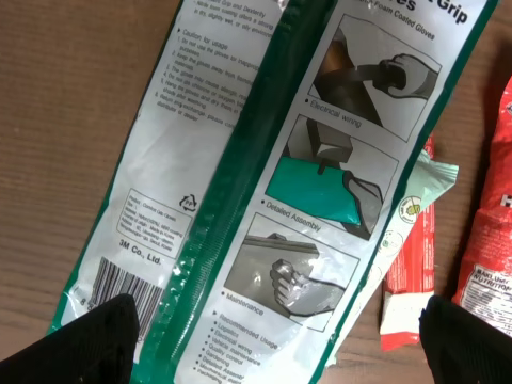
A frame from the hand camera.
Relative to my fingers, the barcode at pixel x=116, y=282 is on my left.
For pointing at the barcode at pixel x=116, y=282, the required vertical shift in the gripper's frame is down.
